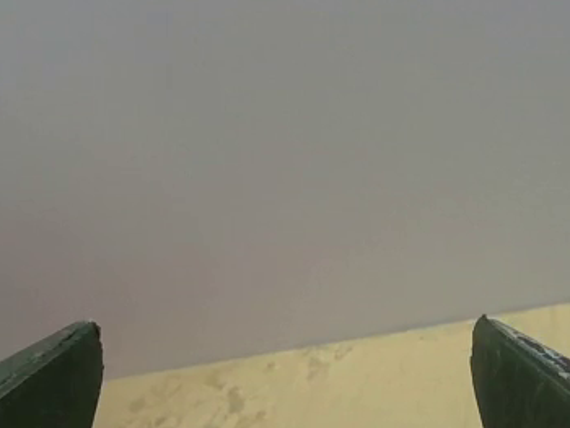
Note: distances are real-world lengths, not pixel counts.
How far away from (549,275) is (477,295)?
8.8 centimetres

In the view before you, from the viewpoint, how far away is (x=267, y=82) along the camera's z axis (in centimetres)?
65.2

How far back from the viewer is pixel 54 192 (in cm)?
79.9

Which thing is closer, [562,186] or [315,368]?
[562,186]

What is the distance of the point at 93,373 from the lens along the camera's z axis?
14.2cm

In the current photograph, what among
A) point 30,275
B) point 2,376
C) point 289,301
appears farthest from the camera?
point 30,275

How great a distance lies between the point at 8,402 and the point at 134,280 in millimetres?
800

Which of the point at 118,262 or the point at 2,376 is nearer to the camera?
the point at 2,376

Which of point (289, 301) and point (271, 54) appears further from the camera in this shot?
point (289, 301)

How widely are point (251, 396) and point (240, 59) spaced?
18.57 inches

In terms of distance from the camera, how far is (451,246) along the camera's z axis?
75.0 cm

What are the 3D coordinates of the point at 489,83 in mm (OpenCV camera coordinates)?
(193, -123, 612)

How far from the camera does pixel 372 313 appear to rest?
84.4 cm

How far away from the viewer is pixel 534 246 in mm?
729

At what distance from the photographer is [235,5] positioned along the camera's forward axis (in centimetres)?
60.7

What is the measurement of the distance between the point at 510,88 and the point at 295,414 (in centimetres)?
47.9

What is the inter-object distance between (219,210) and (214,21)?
0.771ft

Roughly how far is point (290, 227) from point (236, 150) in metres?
0.120

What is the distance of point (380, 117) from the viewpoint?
65.6 centimetres

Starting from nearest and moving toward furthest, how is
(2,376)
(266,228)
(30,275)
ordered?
(2,376) → (266,228) → (30,275)

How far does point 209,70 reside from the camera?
65.5 centimetres

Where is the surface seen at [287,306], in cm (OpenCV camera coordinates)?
(0.3, 12.6, 86.5)

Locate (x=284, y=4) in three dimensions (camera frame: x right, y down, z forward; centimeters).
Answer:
(-0.1, -19.1, 59.7)
